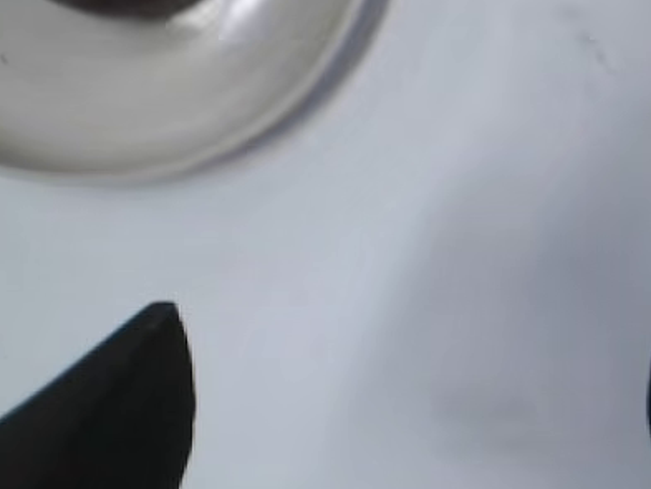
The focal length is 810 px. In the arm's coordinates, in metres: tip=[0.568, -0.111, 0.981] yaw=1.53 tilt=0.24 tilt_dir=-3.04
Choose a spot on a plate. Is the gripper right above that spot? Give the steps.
Plate: pixel (17, 80)
Spot straight below the gripper: (435, 169)
Offset right in the image ≈ -0.152 m
Offset up in the image ≈ 0.034 m
Image right, in the arm's axes = (cos(yaw), sin(yaw)) = (cos(1.53), sin(1.53)) = (0.041, 0.999)
Image up, in the arm's axes = (-sin(yaw), cos(yaw)) = (-0.999, 0.041)
Move = offset right × image right + offset up × image up = -0.152 × (0.041, 0.999) + 0.034 × (-0.999, 0.041) = (-0.040, -0.150) m
Target = tip + move = (0.568, -0.111) + (-0.040, -0.150) = (0.528, -0.261) m
Length of the move = √((-0.040)² + (-0.150)²) = 0.155 m
Lined up (within 0.02 m)? 0.155 ≥ 0.02, so no
